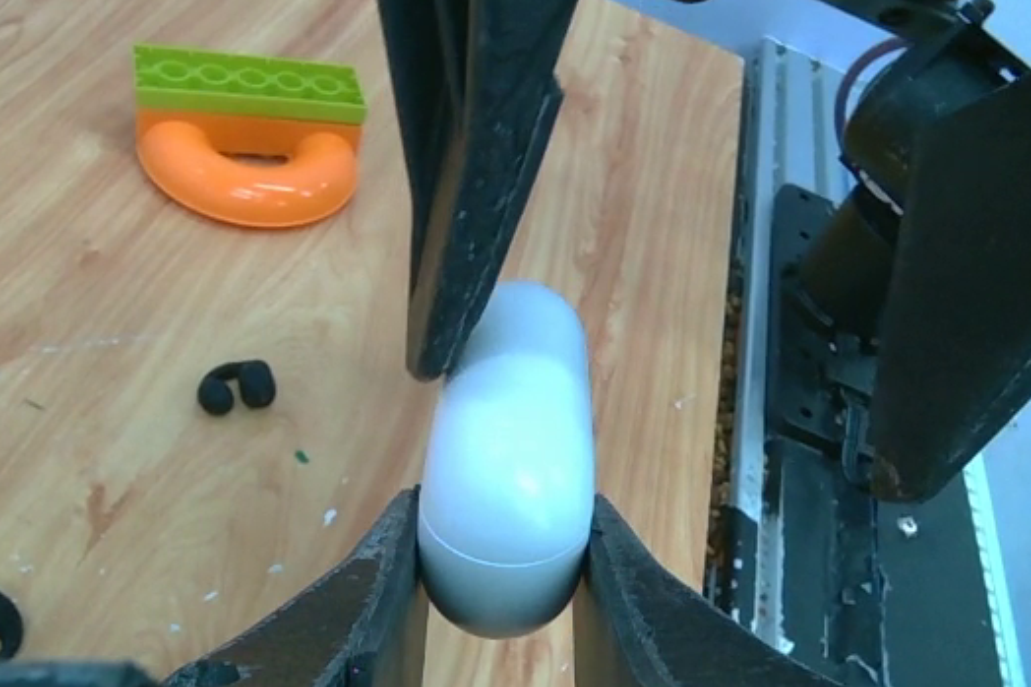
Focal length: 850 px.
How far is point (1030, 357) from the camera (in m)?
0.133
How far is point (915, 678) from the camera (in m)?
0.320
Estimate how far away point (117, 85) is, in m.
0.386
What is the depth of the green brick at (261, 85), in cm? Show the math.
True size ≈ 9.5 cm
Edges: (134, 74), (363, 94)
Size in pixels = sqrt((363 - 134)^2 + (94 - 74)^2) = 230 px
Depth = focal length * true size / size in pixels = 850 * 9.5 / 230 = 35.1 cm
